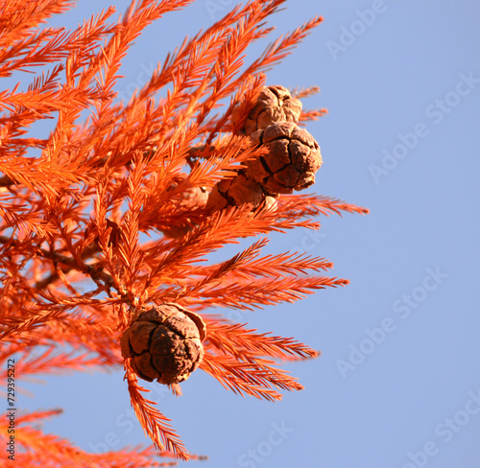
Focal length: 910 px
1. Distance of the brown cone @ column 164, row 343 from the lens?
271 mm.
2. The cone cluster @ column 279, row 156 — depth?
302 mm.
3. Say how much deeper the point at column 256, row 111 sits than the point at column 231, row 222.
44 mm.
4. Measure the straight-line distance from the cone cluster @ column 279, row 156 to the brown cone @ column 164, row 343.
75 mm.
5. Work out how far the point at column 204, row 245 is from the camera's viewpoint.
287 mm.
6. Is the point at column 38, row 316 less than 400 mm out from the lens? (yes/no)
Yes.
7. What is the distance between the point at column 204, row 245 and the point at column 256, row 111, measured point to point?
66 mm.
